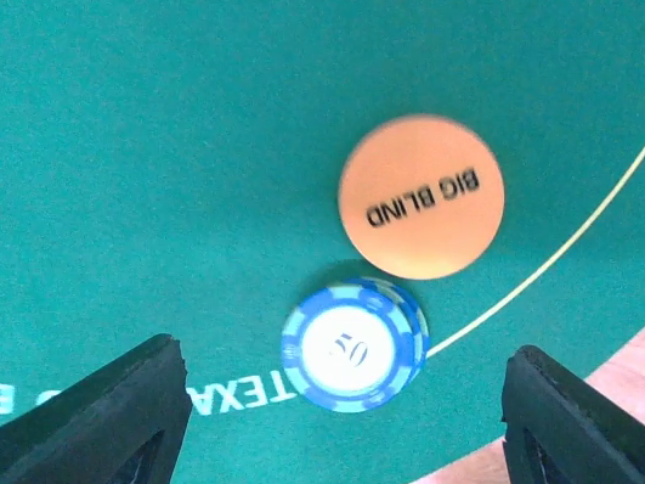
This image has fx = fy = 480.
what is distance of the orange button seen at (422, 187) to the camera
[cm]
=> 14.3 centimetres or so.
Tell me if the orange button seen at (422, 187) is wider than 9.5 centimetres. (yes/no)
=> No.
